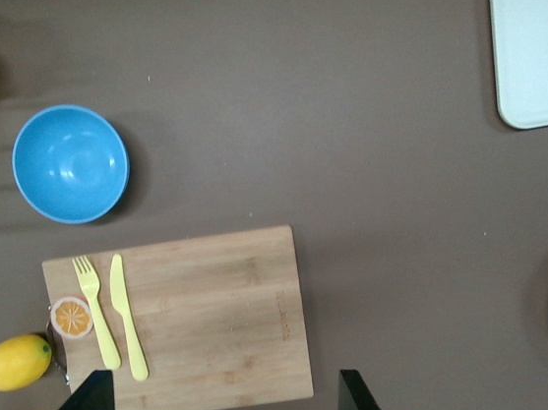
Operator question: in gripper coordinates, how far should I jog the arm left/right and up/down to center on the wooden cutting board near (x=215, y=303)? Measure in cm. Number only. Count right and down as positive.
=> [-3.6, 5.8]
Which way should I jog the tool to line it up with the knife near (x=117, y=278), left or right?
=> left
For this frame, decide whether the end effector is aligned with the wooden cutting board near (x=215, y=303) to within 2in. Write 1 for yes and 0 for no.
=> 0
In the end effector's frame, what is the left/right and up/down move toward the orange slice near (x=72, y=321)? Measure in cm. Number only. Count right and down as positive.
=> [-22.8, 8.3]
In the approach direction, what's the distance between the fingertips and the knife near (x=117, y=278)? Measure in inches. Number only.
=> 13.1
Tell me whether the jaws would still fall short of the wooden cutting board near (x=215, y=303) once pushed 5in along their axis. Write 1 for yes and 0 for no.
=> 1
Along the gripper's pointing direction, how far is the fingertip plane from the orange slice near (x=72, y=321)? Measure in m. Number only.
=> 0.333
